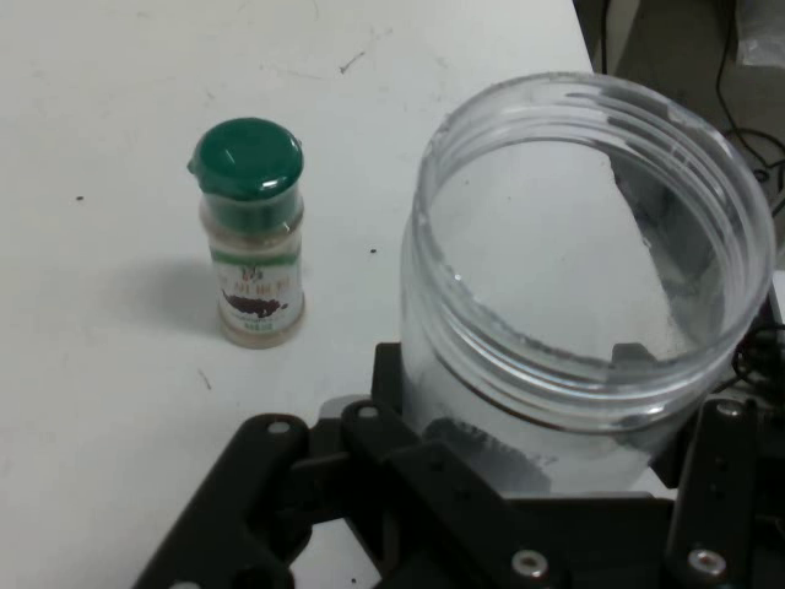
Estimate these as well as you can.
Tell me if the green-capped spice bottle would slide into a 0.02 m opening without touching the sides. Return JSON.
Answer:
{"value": false}
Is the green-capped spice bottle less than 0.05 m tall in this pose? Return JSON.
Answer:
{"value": false}
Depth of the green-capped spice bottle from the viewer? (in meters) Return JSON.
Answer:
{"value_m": 0.247}
